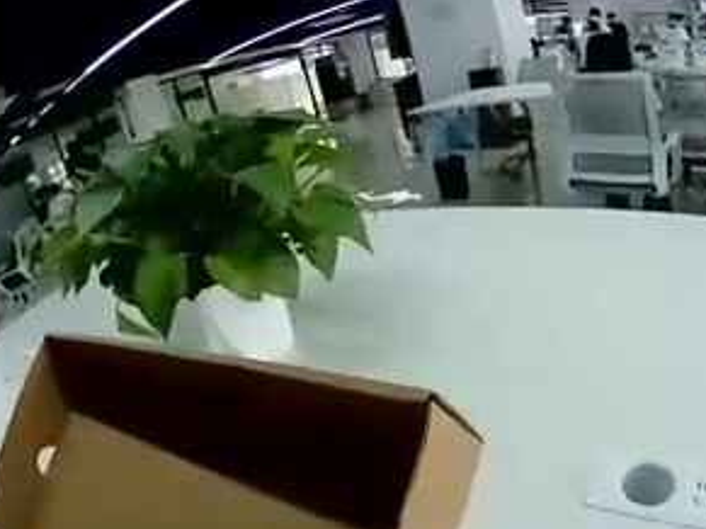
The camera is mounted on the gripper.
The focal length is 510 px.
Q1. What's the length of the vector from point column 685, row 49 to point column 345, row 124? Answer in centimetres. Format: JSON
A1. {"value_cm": 389.0}

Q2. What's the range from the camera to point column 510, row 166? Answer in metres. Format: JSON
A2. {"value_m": 4.126}

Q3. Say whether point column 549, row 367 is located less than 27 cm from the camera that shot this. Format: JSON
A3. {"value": false}

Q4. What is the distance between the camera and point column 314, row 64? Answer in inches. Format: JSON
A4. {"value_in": 233.8}

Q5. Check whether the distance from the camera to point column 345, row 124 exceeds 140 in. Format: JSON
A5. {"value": true}

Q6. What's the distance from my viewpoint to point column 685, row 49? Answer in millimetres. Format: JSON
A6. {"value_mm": 4255}

